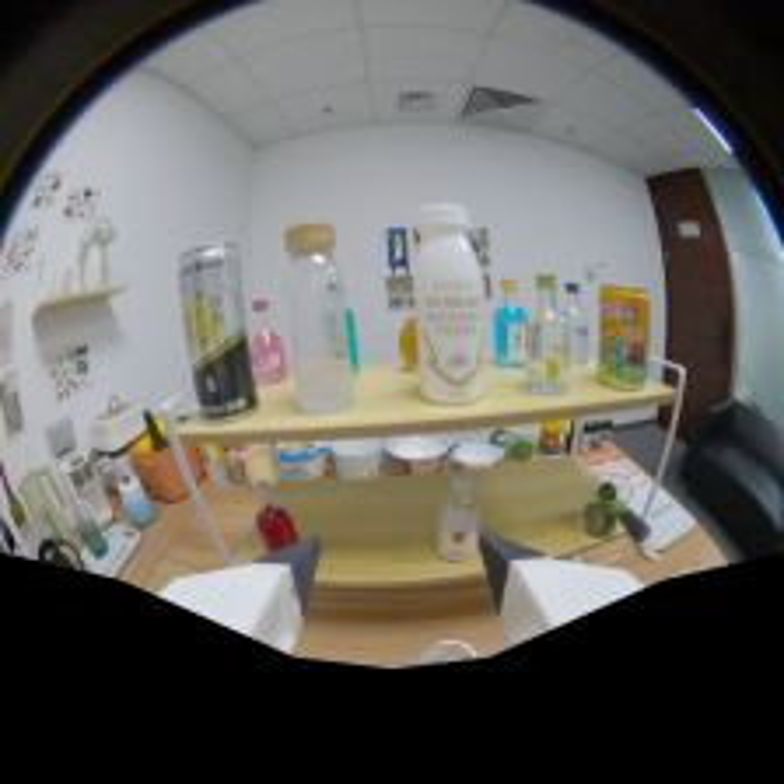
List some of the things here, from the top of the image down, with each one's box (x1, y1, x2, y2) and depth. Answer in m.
1. white plastic bottle: [413, 203, 486, 402]; 0.200 m
2. clear glass bottle: [287, 220, 354, 413]; 0.217 m
3. black and silver can: [178, 242, 259, 420]; 0.189 m
4. clear glass bottle: [525, 276, 570, 396]; 0.216 m
5. clear glass bottle: [494, 280, 528, 368]; 0.305 m
6. clear glass bottle: [567, 284, 588, 368]; 0.302 m
7. orange drink can: [598, 287, 651, 388]; 0.201 m
8. pink liquid bottle: [248, 301, 287, 385]; 0.323 m
9. two-tier wooden shelf: [178, 360, 676, 588]; 0.327 m
10. white bowl: [385, 434, 452, 472]; 0.660 m
11. white bowl: [452, 441, 504, 469]; 0.709 m
12. clear glass bottle: [438, 472, 480, 560]; 0.257 m
13. red liquid bottle: [256, 504, 298, 553]; 0.264 m

